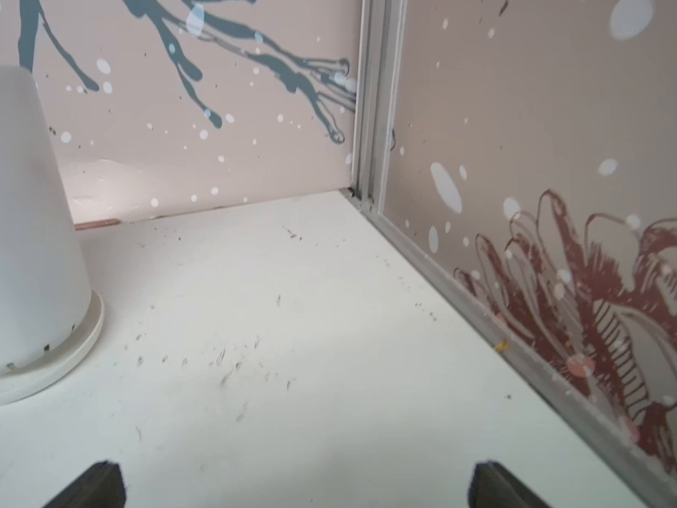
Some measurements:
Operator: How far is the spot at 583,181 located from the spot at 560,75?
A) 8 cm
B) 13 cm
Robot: A
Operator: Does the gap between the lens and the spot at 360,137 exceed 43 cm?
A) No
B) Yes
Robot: B
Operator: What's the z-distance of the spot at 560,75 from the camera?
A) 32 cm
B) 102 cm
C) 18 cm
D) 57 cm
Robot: A
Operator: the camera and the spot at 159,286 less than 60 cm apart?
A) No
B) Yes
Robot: B
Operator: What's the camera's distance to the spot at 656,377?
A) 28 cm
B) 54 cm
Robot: A
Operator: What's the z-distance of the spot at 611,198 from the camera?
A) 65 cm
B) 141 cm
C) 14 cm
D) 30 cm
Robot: D
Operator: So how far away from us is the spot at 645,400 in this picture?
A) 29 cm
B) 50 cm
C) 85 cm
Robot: A
